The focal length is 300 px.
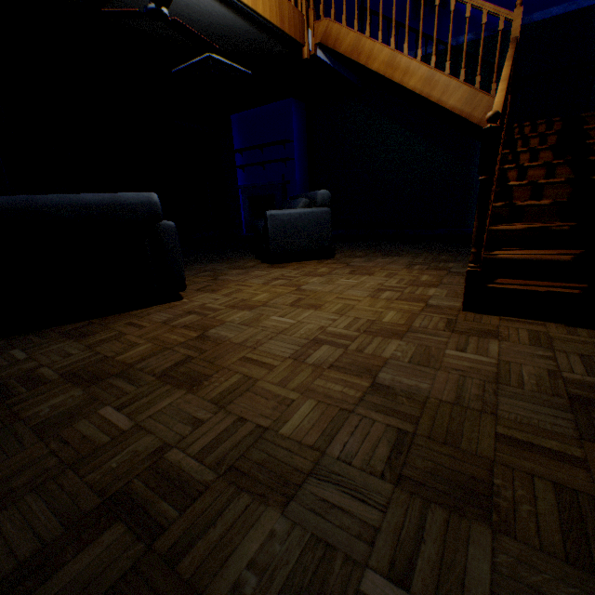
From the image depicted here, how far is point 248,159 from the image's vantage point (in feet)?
26.7

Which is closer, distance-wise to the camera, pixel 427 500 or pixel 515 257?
pixel 427 500

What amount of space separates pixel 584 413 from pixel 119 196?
314 cm

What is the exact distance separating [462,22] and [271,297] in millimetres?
6555

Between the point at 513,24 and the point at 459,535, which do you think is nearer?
the point at 459,535

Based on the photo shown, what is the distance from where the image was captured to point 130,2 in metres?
3.52

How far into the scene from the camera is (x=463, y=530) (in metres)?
0.78

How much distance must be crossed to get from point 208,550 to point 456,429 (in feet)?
2.99

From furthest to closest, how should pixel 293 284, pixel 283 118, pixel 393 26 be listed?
pixel 283 118 > pixel 393 26 > pixel 293 284

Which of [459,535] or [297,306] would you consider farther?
[297,306]

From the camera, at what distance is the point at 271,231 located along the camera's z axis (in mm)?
4203

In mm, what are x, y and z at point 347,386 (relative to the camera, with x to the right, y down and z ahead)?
(237, 423, 1417)

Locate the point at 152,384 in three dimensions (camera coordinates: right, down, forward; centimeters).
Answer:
(-75, 45, 153)

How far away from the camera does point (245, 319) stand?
233cm

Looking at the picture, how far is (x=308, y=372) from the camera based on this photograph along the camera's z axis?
1554 mm

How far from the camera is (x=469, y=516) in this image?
0.81 meters

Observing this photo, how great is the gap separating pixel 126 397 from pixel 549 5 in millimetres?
7933

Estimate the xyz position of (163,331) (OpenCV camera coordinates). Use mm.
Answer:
(-991, 250, 2195)

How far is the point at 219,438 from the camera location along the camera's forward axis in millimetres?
1145

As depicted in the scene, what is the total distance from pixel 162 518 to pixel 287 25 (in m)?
5.74

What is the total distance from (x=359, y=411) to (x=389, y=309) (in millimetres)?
1277

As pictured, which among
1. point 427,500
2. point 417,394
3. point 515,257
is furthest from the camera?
point 515,257

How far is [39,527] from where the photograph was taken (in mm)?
854
